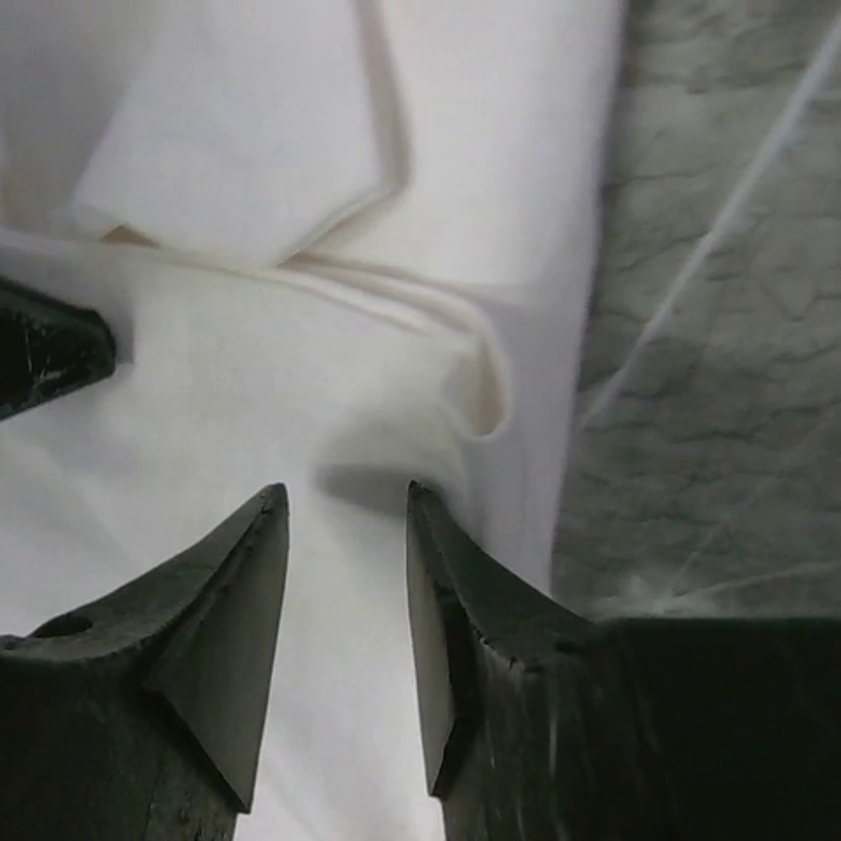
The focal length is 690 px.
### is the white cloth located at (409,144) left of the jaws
no

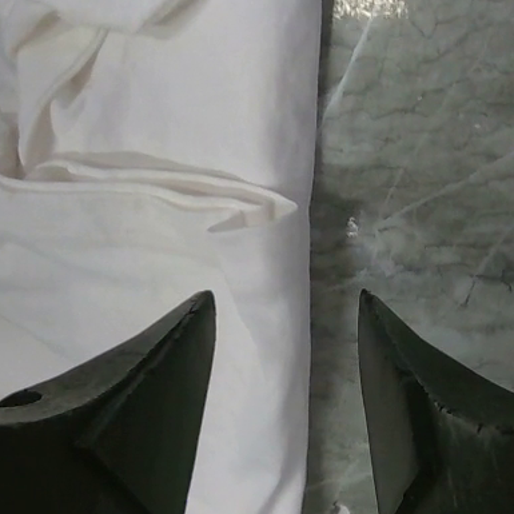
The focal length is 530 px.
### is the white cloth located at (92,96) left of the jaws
yes

